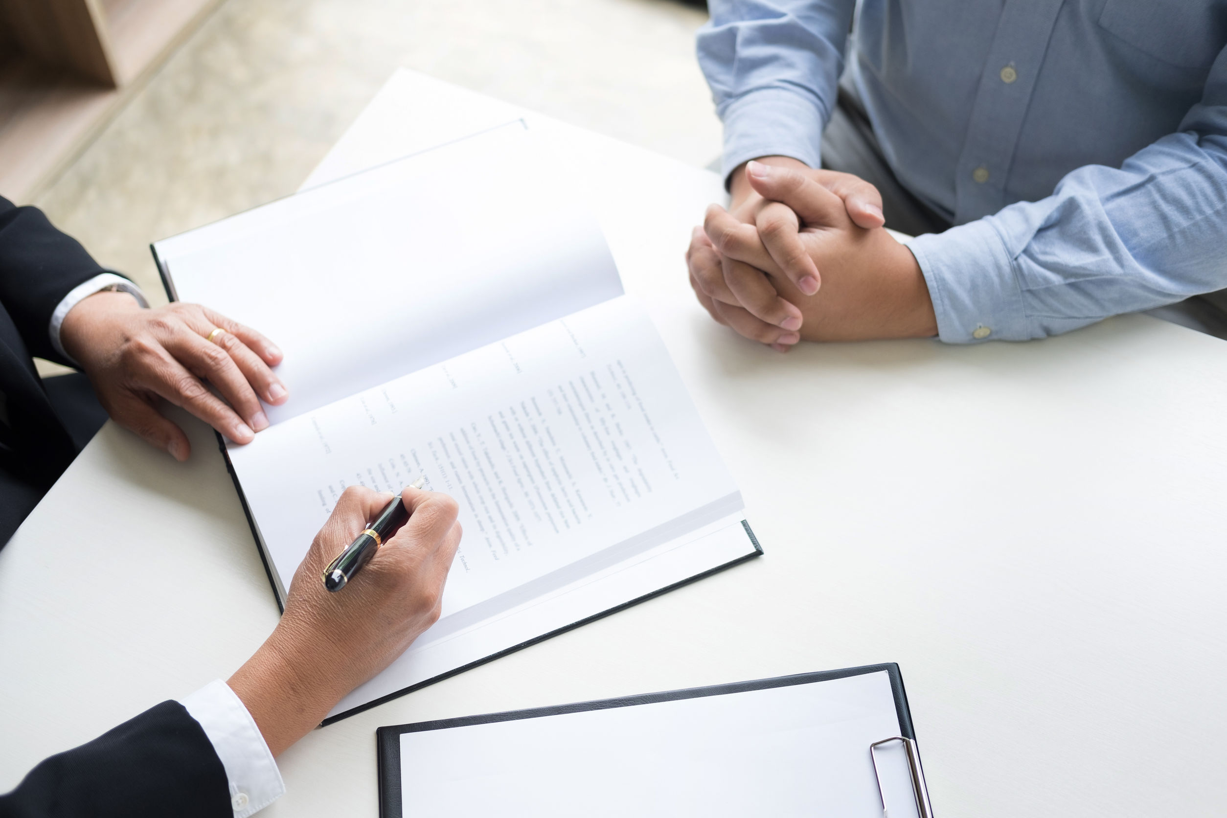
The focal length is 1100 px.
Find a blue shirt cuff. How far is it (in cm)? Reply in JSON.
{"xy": [973, 284], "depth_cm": 79.3}
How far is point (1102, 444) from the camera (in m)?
0.761
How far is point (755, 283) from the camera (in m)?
0.787
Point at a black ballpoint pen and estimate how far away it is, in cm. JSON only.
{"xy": [367, 542], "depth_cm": 66.7}
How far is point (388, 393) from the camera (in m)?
0.761
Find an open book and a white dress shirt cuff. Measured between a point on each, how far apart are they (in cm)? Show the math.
Open book: pixel (467, 393), depth ~ 76.0 cm
White dress shirt cuff: pixel (86, 293), depth ~ 82.1 cm
Difference in the image plane ~ 30.2 cm
Depth difference = 82.1 - 76.0 = 6.1 cm
Total distance = sqrt(difference in the image plane**2 + depth difference**2) = sqrt(30.2**2 + 6.1**2) = 30.8 cm
